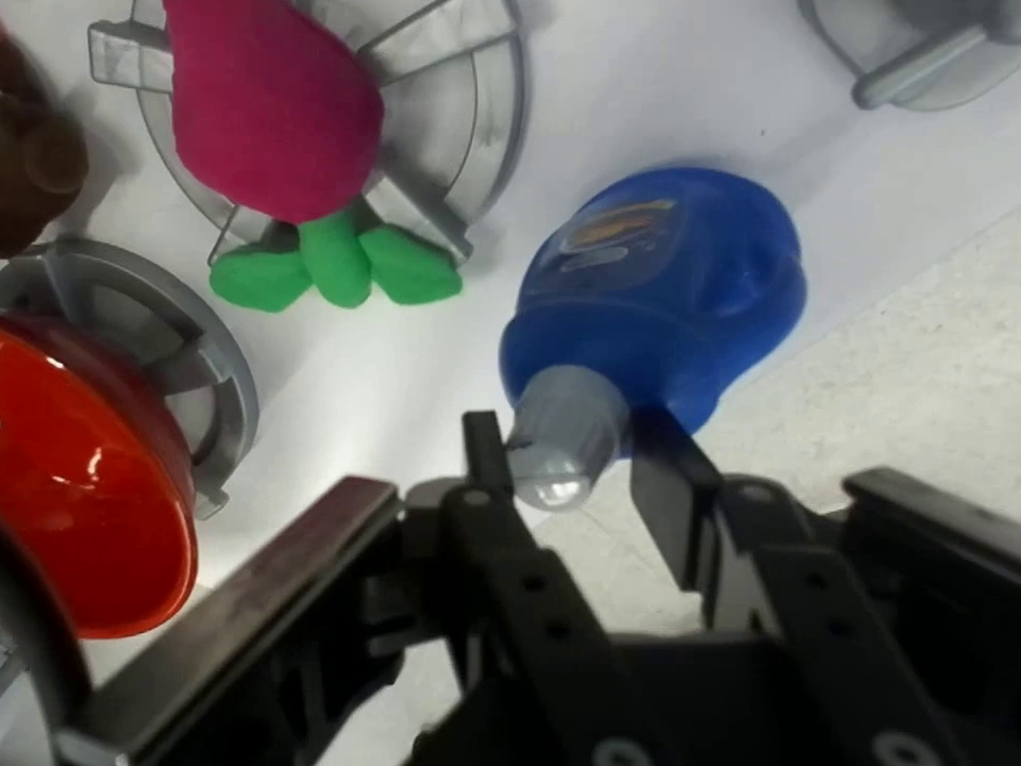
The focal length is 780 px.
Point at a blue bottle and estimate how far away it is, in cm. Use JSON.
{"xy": [663, 294], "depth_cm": 17.8}
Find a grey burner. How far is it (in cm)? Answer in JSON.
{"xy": [81, 280], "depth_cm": 31.5}
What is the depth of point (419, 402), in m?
0.33
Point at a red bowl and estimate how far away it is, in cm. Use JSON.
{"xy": [34, 413], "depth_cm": 34.6}
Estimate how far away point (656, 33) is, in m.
0.24
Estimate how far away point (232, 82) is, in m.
0.21
